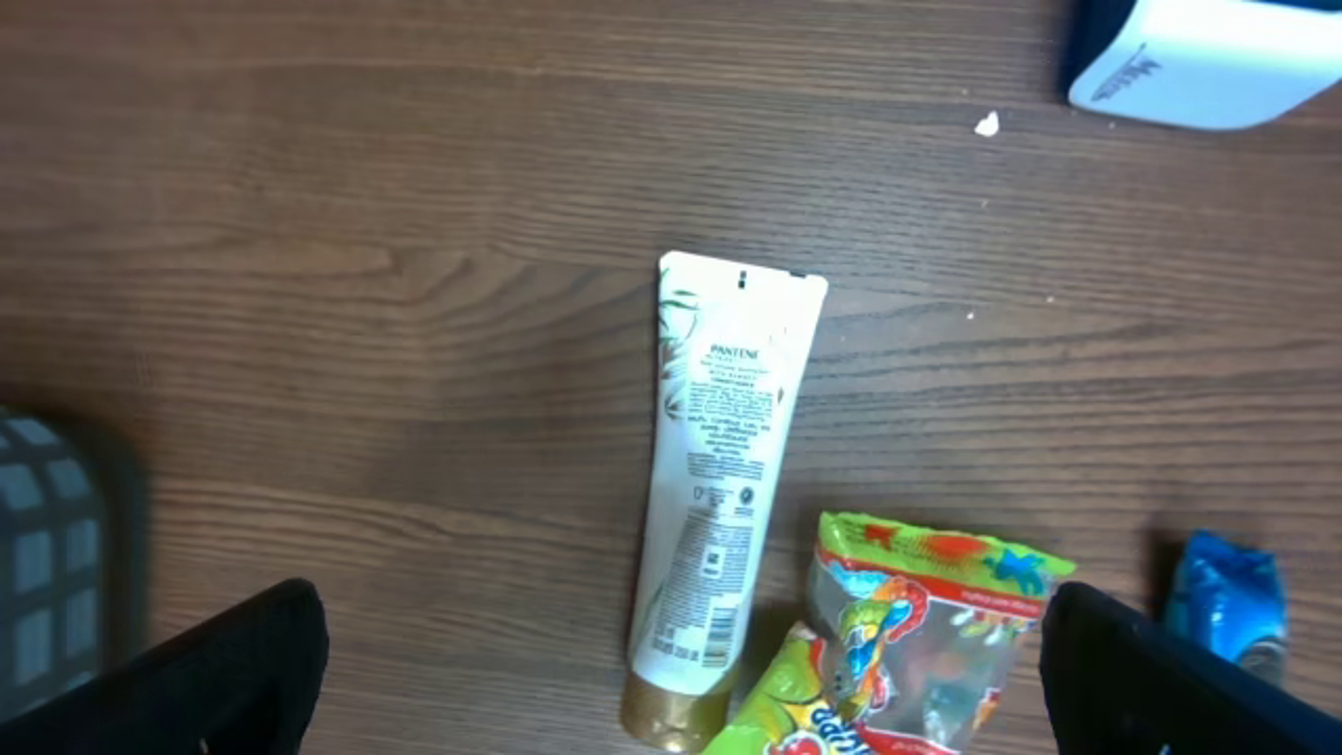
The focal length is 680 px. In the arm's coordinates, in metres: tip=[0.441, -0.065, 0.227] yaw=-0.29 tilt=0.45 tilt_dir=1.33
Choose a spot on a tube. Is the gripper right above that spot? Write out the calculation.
Tube: pixel (739, 311)
Where the gripper would land: (680, 452)
Error right in the picture: about 0.026 m
Error up in the picture: about 0.063 m
Picture right, in the arm's axes = (cos(yaw), sin(yaw)) = (cos(-0.29), sin(-0.29)) = (0.958, -0.286)
Picture up, in the arm's axes = (-sin(yaw), cos(yaw)) = (0.286, 0.958)
Move = error right * picture right + error up * picture up = 0.026 * (0.958, -0.286) + 0.063 * (0.286, 0.958) = (0.043, 0.053) m
Target = tip + move = (0.441, -0.065) + (0.043, 0.053) = (0.484, -0.012) m
Length of the move = sqrt(0.043^2 + 0.053^2) = 0.068 m
Lined up (within 0.02 m)? 0.068 >= 0.02, so no
